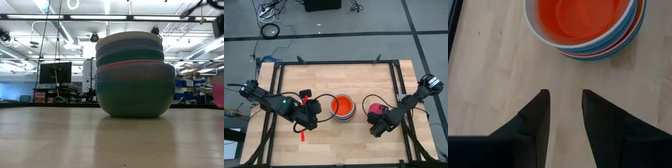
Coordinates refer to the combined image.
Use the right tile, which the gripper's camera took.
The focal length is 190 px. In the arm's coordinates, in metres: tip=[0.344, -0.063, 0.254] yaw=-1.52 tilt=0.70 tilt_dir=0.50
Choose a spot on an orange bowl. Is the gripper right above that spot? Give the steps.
Orange bowl: at (584, 0)
Spot straight below the gripper: (605, 111)
Offset right in the image ≈ -0.010 m
Offset up in the image ≈ 0.168 m
Image right, in the arm's axes = (cos(yaw), sin(yaw)) = (cos(-1.52), sin(-1.52)) = (0.051, -0.999)
Image up, in the arm's axes = (-sin(yaw), cos(yaw)) = (0.999, 0.051)
Move = offset right × image right + offset up × image up = -0.010 × (0.051, -0.999) + 0.168 × (0.999, 0.051) = (0.167, 0.019) m
Target = tip + move = (0.344, -0.063) + (0.167, 0.019) = (0.511, -0.044) m
Distance to move = √(0.167² + 0.019²) = 0.168 m
Lined up (within 0.02 m)? 0.168 ≥ 0.02, so no
